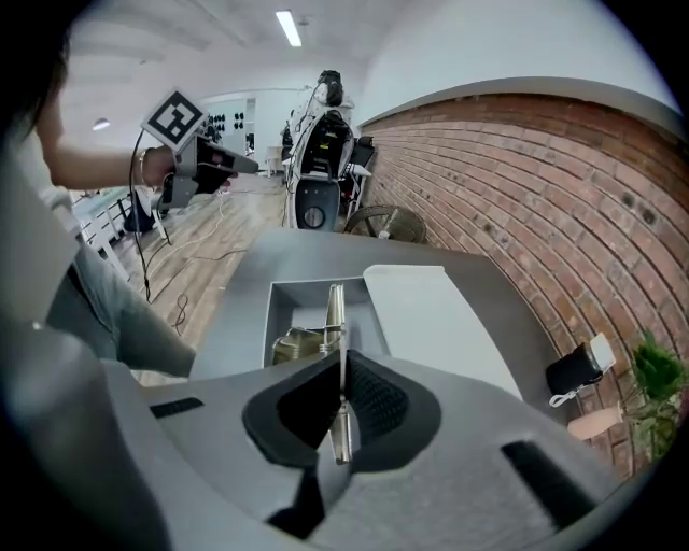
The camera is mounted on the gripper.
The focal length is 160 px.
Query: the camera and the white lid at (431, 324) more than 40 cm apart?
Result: No
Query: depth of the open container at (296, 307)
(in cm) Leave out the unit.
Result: 23.9
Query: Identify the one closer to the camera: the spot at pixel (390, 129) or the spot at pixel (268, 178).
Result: spot at pixel (390, 129)
